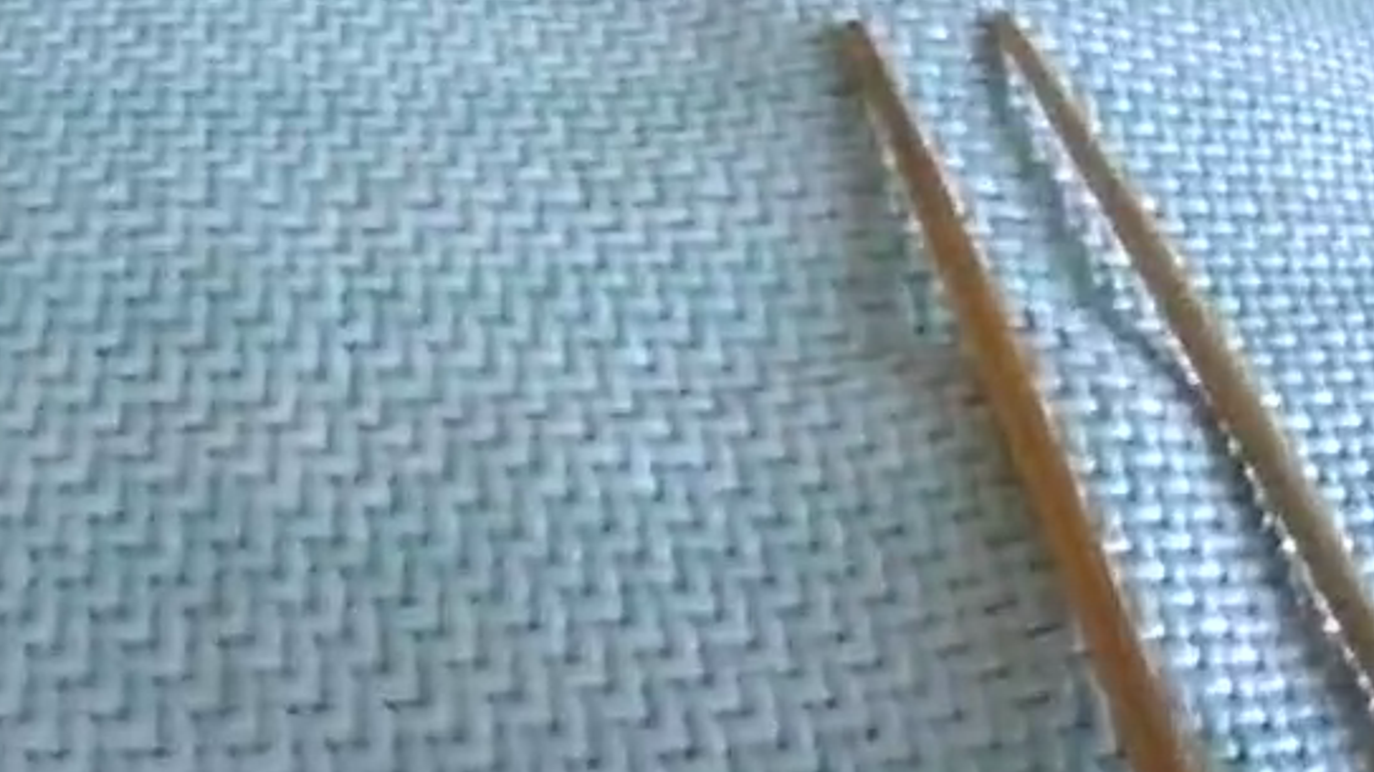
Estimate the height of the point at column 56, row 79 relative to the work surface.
~0.0 cm
